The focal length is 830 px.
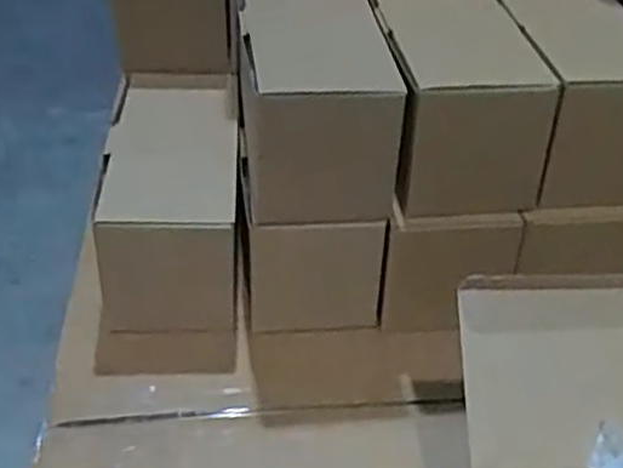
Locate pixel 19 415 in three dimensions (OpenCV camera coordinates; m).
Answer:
(-0.533, 0.332, 1.558)

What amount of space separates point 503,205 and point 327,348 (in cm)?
16.4

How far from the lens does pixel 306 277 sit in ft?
1.885

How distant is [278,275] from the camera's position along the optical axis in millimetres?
573

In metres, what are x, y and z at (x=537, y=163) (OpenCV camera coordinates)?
(0.150, -0.047, 0.545)

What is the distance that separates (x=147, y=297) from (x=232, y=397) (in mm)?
93

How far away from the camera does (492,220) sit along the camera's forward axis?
1.847ft

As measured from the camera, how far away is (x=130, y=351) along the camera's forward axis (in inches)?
23.78

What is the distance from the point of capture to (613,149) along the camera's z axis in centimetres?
54.5

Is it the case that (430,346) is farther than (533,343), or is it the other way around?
(430,346)

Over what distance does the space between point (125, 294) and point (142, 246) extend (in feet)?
0.142

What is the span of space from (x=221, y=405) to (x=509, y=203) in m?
0.234

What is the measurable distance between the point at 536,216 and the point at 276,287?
18.5 cm

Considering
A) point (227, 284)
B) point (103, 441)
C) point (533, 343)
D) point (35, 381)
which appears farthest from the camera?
point (35, 381)

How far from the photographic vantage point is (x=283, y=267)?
569 mm

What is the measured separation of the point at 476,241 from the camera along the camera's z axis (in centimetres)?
57.0

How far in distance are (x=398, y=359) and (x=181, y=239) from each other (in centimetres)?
18.5

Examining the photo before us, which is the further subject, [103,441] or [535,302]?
[103,441]

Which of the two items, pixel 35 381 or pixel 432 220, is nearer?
pixel 432 220

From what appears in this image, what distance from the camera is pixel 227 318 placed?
0.591 metres

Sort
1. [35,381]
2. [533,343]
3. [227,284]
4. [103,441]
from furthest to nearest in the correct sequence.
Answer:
[35,381]
[227,284]
[103,441]
[533,343]

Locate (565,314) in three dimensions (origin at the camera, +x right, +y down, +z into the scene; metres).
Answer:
(0.126, 0.040, 0.409)

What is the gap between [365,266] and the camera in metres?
0.573
